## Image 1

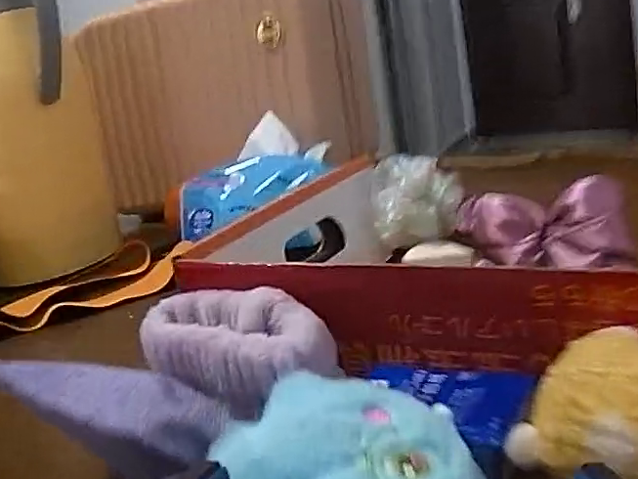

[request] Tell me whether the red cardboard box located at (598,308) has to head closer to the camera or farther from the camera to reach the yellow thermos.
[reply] Farther.
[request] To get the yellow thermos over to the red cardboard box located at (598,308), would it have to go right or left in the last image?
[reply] Right.
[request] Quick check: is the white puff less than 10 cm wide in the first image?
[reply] Yep.
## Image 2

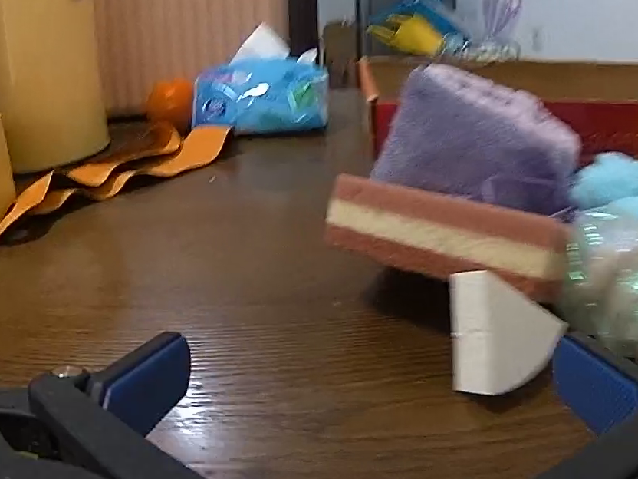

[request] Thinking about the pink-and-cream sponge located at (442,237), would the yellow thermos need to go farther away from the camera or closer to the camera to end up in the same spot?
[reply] Closer.
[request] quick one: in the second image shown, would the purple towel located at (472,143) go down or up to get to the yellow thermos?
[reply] Up.
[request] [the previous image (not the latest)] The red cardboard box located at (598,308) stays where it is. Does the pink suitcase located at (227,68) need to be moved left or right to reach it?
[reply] Right.
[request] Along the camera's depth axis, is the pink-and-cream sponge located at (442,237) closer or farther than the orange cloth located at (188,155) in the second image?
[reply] Closer.
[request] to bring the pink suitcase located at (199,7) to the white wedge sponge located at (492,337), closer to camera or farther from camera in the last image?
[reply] Closer.
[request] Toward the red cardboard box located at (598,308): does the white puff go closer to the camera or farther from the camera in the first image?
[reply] Closer.
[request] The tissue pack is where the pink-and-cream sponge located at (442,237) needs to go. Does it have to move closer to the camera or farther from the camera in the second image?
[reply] Farther.
